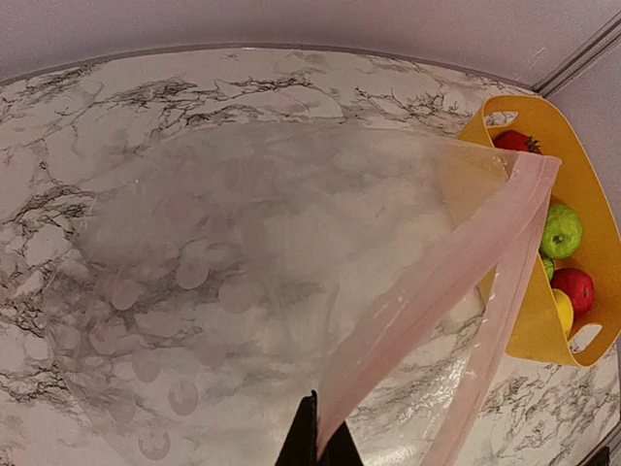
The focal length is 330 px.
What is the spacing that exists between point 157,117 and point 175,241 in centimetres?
14.7

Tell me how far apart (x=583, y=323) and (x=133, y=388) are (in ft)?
1.723

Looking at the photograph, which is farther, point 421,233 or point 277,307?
point 421,233

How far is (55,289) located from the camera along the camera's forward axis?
247 mm

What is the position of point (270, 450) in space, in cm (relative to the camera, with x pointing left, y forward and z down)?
(4.3, 26.0, 19.7)

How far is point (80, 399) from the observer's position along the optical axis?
8.93 inches

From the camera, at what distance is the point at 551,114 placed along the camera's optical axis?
344 mm

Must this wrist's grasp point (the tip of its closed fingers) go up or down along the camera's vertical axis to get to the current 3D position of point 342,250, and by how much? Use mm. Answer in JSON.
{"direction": "up", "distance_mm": 41}

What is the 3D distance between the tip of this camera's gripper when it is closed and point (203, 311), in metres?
0.217

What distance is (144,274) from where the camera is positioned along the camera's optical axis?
277mm

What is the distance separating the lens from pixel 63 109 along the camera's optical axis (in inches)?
11.56

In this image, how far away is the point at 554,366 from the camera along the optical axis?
36.8 centimetres

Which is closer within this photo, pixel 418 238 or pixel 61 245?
pixel 61 245

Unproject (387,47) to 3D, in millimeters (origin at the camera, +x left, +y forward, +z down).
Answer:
(-112, 447, -302)

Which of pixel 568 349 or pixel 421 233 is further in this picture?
pixel 421 233

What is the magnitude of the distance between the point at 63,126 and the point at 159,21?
177 millimetres

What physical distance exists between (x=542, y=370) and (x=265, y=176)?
1.470 ft

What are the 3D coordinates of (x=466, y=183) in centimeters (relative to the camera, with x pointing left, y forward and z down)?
(-19.0, 38.2, -7.2)

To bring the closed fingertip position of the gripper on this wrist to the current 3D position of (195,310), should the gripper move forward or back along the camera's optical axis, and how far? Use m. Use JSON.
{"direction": "forward", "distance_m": 0.188}

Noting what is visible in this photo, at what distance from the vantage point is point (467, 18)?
0.389 metres

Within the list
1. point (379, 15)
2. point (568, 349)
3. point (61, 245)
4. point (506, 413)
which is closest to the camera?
point (568, 349)

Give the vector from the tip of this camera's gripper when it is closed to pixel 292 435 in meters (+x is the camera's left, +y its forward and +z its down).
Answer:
(0.007, -0.023, -0.005)

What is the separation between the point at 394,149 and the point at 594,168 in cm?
48.0

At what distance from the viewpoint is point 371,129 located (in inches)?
15.10

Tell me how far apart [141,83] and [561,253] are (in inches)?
22.50

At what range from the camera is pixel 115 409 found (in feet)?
0.771

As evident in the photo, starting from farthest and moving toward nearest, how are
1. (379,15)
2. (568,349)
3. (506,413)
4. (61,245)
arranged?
(379,15)
(506,413)
(61,245)
(568,349)
